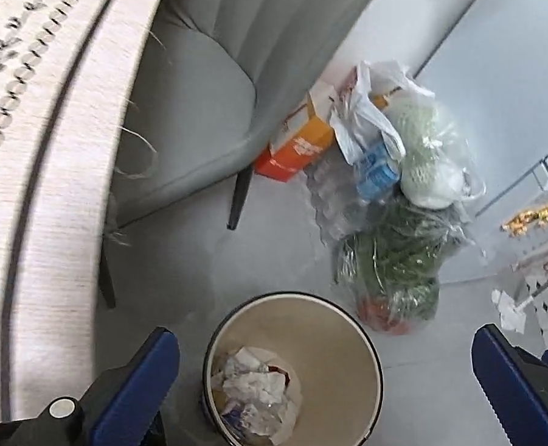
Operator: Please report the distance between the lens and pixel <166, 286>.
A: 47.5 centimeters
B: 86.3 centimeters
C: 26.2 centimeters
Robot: B
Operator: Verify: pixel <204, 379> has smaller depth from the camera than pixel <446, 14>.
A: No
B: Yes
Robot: B
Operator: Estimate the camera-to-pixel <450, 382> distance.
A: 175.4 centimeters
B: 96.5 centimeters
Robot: B
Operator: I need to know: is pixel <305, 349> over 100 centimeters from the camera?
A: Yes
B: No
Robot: B
